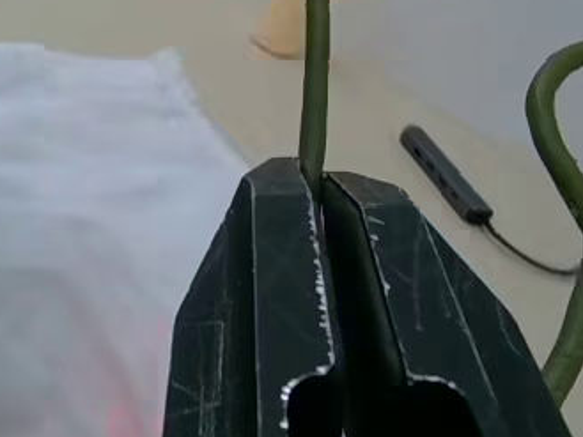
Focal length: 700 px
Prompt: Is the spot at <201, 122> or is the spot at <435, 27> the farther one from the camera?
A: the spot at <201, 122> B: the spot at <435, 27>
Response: B

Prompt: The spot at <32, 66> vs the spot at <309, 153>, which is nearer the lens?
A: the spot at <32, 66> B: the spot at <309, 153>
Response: B

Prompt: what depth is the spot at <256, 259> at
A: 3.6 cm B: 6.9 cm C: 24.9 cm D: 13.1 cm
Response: B

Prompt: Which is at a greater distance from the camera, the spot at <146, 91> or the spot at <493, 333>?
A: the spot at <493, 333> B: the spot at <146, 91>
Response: B

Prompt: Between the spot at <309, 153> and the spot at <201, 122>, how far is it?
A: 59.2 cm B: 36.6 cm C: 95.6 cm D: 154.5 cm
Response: B

